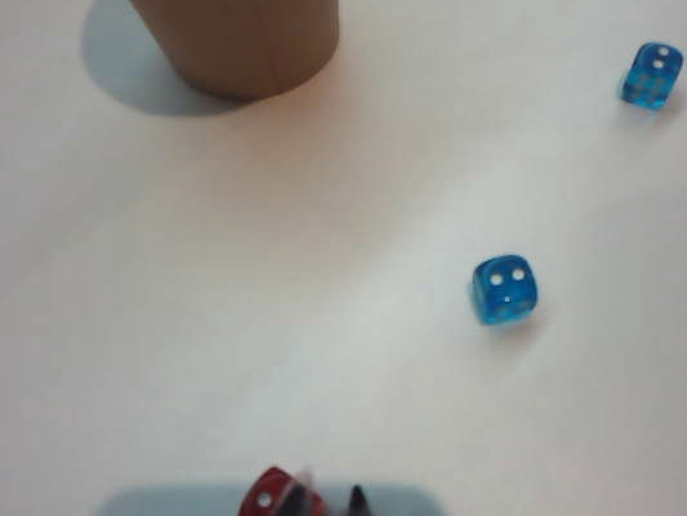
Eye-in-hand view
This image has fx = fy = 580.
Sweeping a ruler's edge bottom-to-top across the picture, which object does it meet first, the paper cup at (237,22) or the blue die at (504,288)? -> the blue die
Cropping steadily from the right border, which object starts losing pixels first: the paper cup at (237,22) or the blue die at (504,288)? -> the blue die
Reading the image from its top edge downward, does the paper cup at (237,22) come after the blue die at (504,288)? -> no
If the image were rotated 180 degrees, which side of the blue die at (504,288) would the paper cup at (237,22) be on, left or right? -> right
